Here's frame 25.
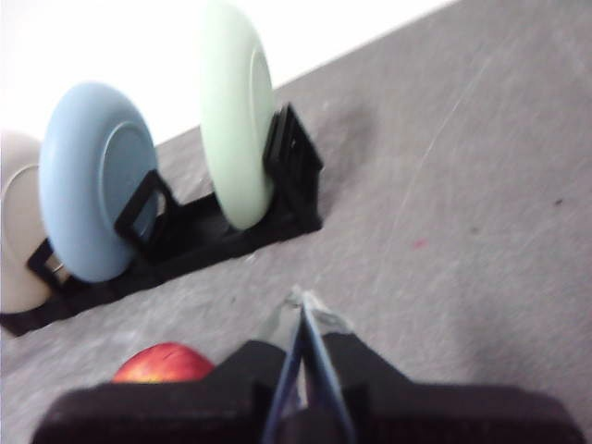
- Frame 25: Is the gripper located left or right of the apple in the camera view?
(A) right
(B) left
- A
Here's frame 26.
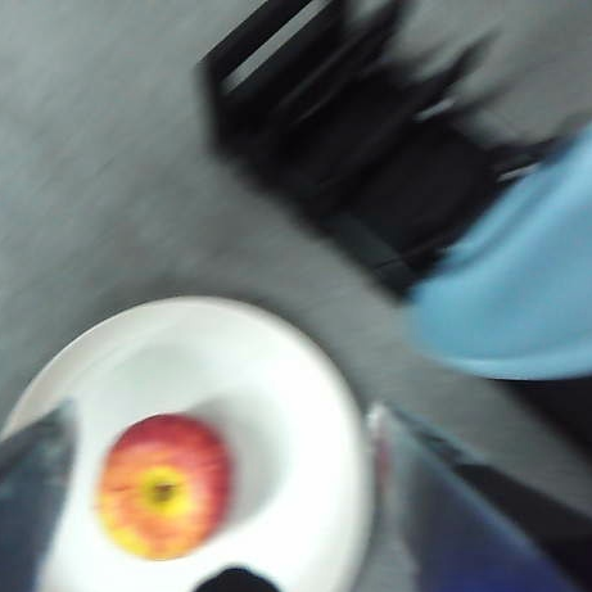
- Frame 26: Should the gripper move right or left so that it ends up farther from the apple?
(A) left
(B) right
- B
